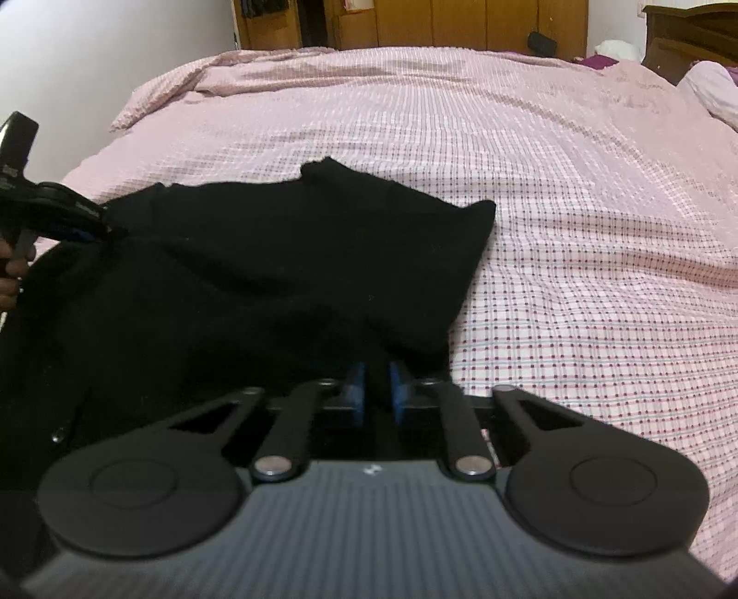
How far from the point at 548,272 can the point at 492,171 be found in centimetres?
12.8

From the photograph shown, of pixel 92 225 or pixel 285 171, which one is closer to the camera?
pixel 92 225

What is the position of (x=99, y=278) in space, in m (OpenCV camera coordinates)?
(-0.243, -0.006, 0.231)

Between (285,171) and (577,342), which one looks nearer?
(577,342)

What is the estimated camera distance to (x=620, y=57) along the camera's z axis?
1.103 metres

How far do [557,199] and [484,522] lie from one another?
0.289 meters

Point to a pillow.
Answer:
(711, 87)

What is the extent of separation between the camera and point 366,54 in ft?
2.667

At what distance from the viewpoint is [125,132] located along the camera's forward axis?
0.777m

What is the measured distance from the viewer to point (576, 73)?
801mm

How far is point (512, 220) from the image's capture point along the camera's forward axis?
0.853 ft

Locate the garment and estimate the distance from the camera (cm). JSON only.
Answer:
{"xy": [276, 257], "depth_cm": 24.1}

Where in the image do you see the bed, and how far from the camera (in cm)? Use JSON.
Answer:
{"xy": [576, 207], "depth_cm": 25.1}

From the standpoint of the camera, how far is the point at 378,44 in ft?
7.327

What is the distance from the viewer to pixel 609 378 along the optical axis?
157 millimetres

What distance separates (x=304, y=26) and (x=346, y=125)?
2.928m

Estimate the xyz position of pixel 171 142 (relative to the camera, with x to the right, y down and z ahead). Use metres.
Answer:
(-0.391, -0.276, 0.534)

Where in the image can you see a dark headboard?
[682,36]

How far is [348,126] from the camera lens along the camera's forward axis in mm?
411

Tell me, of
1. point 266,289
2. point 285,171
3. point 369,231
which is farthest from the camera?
point 285,171

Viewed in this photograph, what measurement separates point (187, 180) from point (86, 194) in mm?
278
